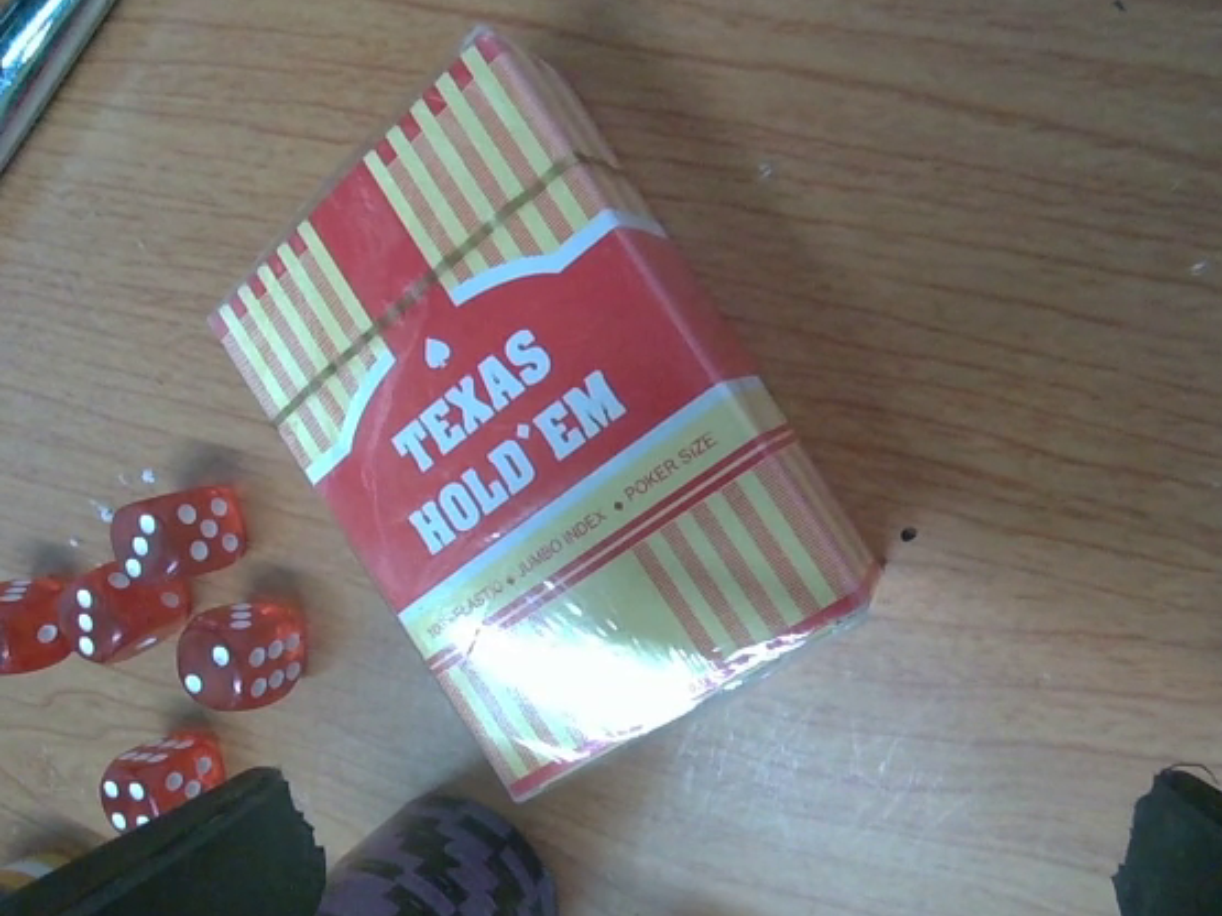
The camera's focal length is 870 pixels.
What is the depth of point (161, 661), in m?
0.180
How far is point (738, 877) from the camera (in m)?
0.147
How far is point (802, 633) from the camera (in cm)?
11.3
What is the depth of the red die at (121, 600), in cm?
16.4
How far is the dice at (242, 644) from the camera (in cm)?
15.6
